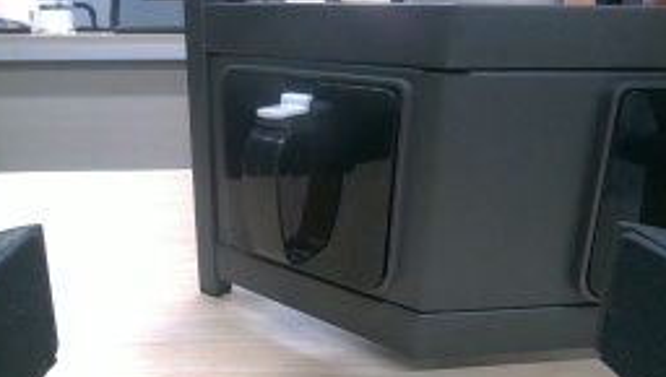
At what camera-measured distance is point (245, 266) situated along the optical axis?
0.876 feet

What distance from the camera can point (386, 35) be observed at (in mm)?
202

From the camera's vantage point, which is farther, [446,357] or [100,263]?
[100,263]

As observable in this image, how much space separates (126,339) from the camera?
24.1cm

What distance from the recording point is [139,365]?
22.3 centimetres

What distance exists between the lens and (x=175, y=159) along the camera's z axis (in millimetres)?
1629

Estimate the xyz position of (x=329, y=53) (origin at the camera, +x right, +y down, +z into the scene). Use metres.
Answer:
(-0.002, -0.050, 0.214)

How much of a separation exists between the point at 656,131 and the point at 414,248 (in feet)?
0.32

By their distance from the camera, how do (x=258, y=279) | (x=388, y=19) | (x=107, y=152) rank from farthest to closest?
(x=107, y=152) → (x=258, y=279) → (x=388, y=19)

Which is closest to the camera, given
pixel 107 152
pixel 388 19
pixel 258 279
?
pixel 388 19

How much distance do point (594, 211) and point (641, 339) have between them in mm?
143

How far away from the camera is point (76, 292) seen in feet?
0.93

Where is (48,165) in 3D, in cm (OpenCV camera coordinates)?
(-80.8, -6.8, 152.4)

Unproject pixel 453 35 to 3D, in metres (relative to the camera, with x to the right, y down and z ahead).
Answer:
(0.038, -0.049, 0.189)

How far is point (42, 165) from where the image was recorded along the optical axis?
1.52 metres

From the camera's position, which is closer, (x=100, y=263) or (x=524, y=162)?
(x=524, y=162)

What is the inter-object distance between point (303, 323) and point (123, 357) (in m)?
0.08

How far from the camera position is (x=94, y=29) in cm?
251.2

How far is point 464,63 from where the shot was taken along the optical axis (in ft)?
0.64

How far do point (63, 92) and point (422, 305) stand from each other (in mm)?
1510

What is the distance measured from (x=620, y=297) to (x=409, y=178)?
4.57 inches

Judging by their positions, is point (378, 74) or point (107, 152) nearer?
point (378, 74)

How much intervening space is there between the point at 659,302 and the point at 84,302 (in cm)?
25.4
